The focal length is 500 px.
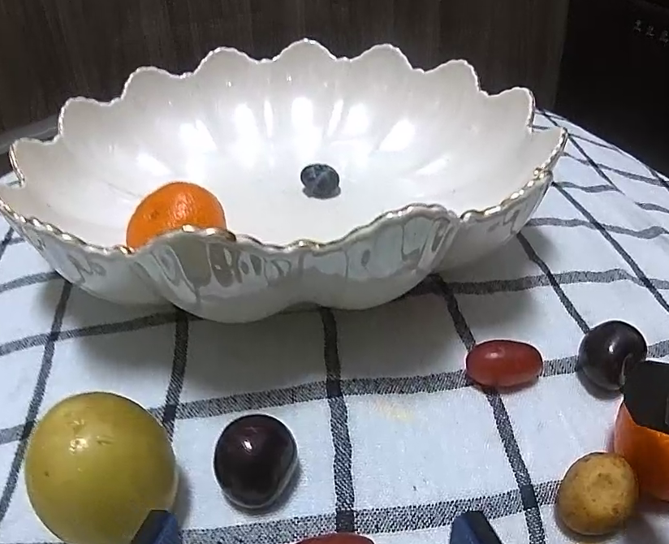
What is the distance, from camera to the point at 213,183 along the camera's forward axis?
30.5cm

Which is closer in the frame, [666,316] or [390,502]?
[390,502]

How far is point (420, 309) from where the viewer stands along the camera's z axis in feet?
0.702

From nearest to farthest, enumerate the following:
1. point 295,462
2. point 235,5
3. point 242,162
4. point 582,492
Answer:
point 582,492, point 295,462, point 242,162, point 235,5

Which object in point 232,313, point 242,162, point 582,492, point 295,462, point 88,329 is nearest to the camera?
point 582,492

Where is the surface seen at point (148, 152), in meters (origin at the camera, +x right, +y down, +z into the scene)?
(-0.121, -0.085, 0.312)

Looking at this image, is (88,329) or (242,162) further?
(242,162)

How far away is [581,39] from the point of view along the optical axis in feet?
2.294

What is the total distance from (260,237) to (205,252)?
113mm

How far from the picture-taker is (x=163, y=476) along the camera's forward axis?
0.408 feet

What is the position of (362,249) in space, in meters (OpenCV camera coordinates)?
(0.008, -0.007, 0.147)

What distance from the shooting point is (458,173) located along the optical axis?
284 mm

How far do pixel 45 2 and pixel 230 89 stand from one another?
493 mm

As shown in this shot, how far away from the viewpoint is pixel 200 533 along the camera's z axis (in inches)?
5.17

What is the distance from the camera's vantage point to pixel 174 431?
163mm

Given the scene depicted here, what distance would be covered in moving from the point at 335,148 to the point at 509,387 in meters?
0.214

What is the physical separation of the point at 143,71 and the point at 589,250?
0.309 meters

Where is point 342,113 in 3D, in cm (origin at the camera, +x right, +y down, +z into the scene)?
(0.6, -11.5, 34.7)

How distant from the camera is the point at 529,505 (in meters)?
0.137

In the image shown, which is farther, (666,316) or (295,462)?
(666,316)

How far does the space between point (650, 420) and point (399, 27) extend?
2.501 ft

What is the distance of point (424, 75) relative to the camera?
0.326m

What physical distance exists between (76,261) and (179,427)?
0.069m
